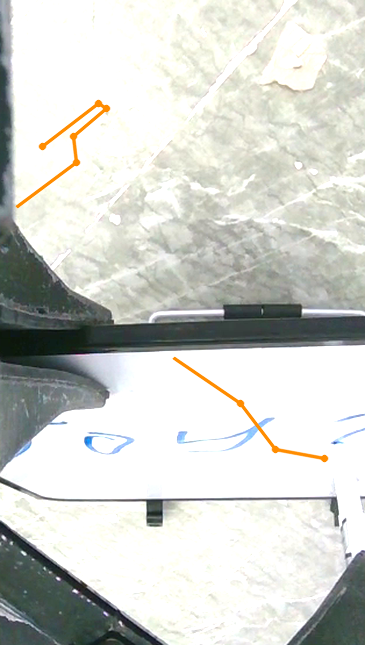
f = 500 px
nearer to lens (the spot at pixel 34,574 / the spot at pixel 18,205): the spot at pixel 18,205
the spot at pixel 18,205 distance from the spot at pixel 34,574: 12 inches
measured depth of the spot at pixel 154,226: 13 inches
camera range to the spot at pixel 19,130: 13 inches
